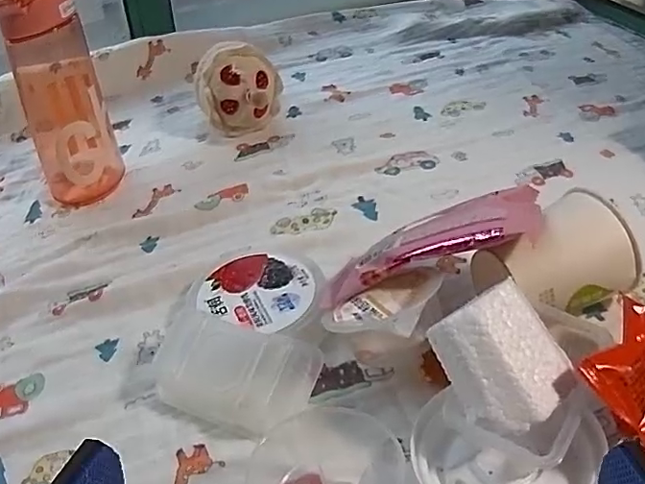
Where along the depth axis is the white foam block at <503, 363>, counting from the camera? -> 10.0 inches.
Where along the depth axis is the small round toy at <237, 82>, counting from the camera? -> 20.1 inches.
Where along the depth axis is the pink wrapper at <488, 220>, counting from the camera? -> 12.3 inches.
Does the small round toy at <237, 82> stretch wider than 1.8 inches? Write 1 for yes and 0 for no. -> 1
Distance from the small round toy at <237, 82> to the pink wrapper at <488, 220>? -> 12.0 inches.
